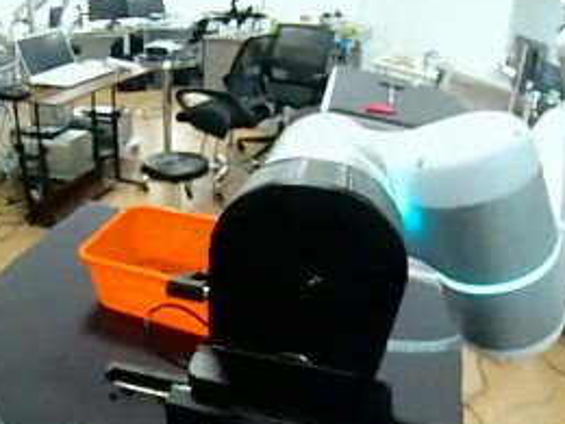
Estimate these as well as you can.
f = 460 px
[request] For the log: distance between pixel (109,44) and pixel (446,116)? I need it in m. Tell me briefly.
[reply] Close to 4.31 m.
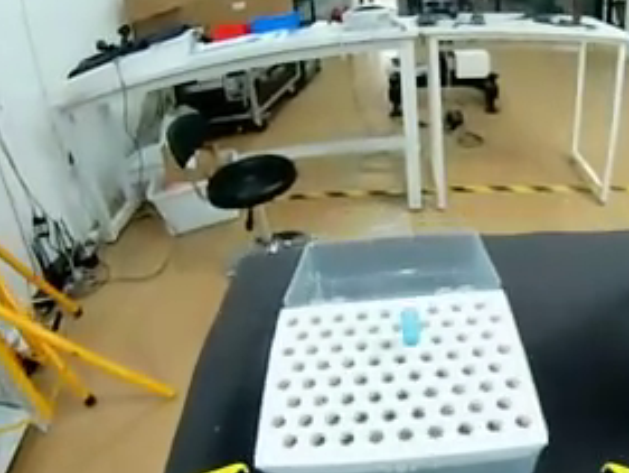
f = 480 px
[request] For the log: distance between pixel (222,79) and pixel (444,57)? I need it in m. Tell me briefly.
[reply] Close to 1.44 m.
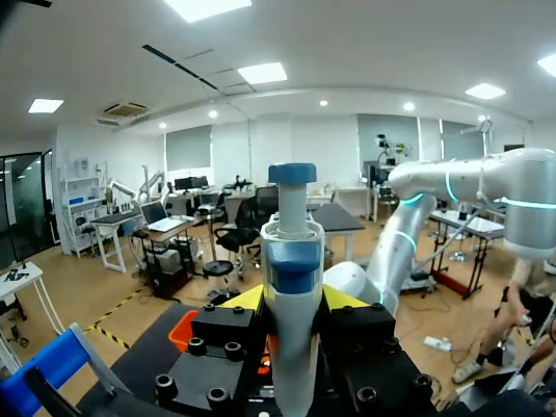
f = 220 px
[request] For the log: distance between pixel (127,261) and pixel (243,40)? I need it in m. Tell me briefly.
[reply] Close to 3.48 m.
